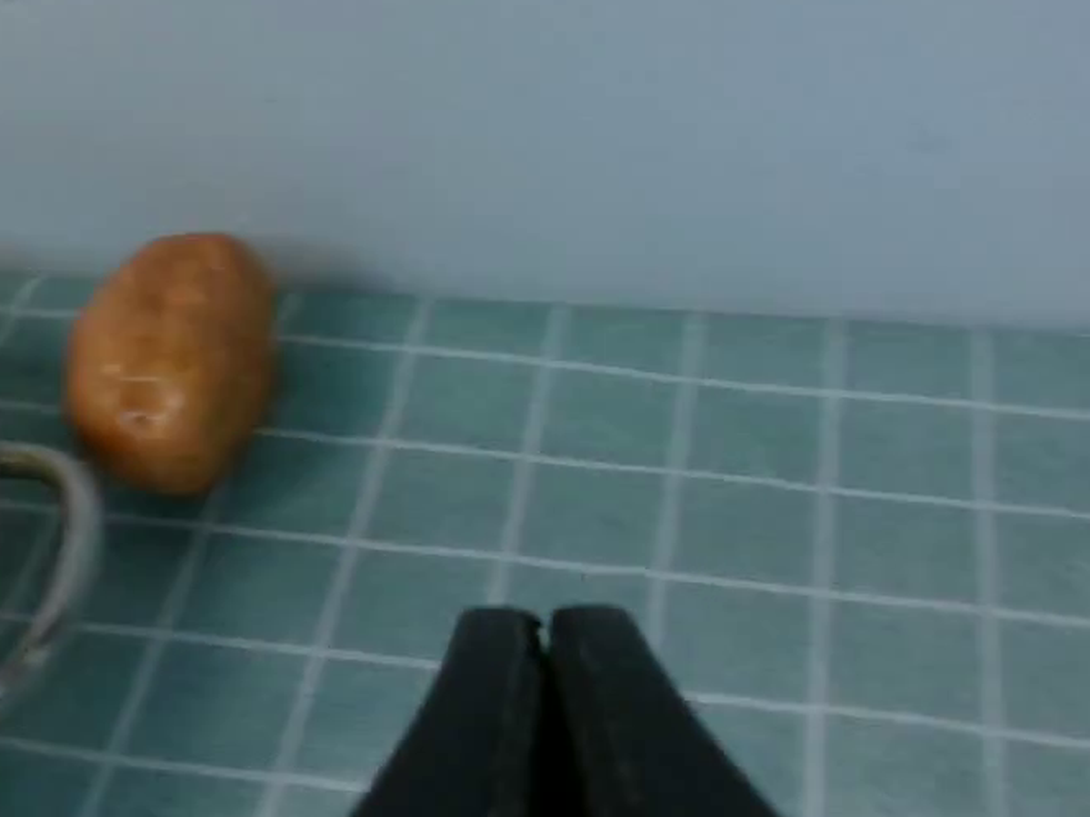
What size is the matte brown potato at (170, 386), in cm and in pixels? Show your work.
Real size: about 8.3 cm
Endpoints: (170, 237), (170, 492)
Size in the image = 492 - 237 = 255 px
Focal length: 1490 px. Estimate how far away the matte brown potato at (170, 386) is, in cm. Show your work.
Depth = focal length * real size / size in the image = 1490 * 8.3 / 255 = 48.5 cm
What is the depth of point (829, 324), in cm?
52.5
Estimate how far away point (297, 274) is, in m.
0.552
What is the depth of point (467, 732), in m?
0.094
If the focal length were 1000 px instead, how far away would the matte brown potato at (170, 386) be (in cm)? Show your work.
Depth = focal length * real size / size in the image = 1000 * 8.3 / 255 = 32.5 cm
